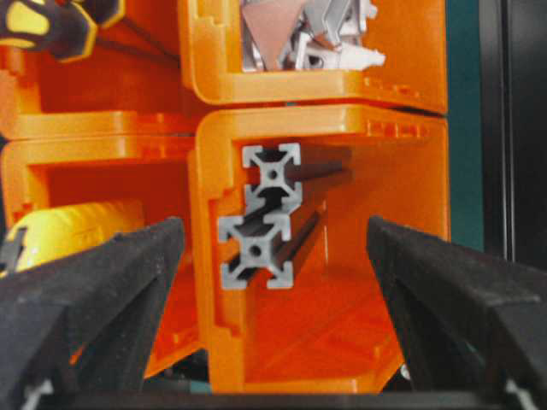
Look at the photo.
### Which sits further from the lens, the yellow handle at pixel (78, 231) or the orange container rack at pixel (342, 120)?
The yellow handle

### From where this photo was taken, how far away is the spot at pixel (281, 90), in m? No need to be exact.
~0.19 meters

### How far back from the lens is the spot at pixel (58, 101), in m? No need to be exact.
~0.30 meters

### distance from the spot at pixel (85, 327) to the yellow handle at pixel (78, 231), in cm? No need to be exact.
~17 centimeters

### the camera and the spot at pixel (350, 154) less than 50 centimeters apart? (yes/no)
Yes

